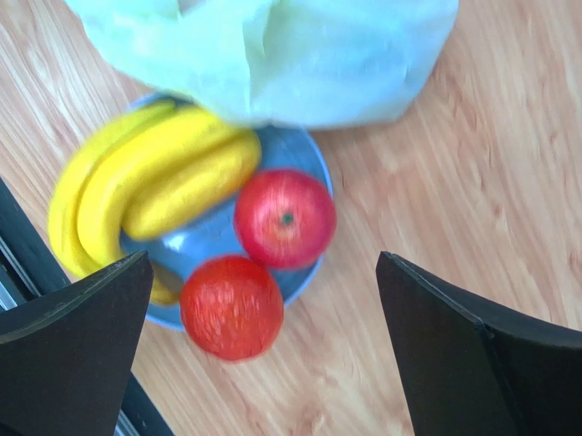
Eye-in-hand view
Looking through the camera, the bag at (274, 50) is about 235 millimetres away.
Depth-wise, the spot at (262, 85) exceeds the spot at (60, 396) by 155 millimetres.
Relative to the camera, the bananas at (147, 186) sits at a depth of 256 millimetres.
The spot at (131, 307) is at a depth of 126 millimetres.
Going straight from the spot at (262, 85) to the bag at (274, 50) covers 22 millimetres.
